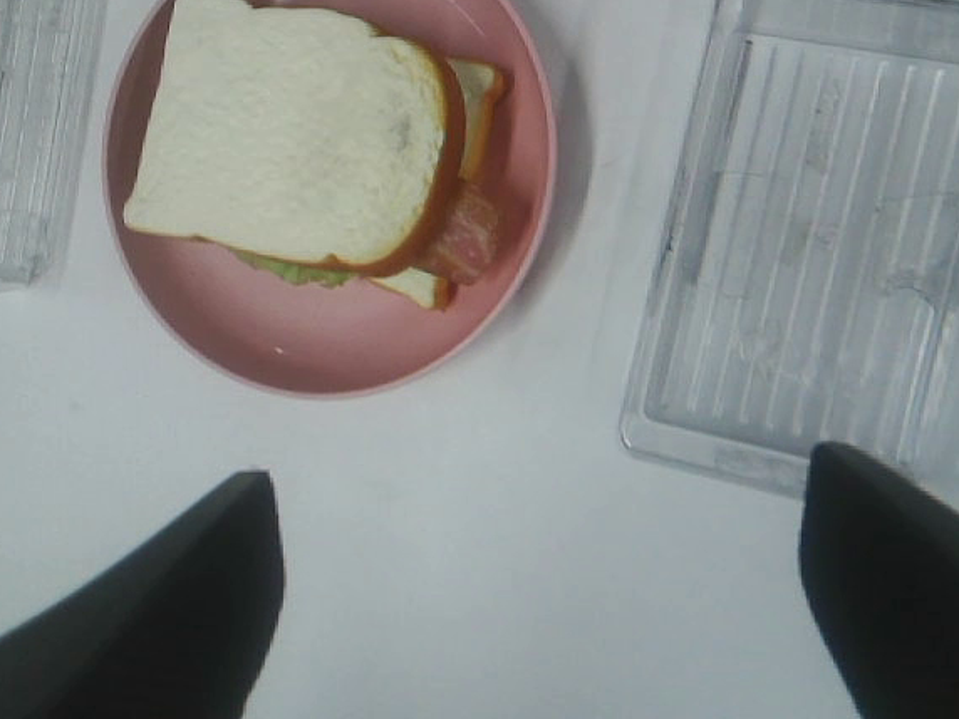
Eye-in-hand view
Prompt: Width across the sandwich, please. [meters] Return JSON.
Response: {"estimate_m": 0.137}

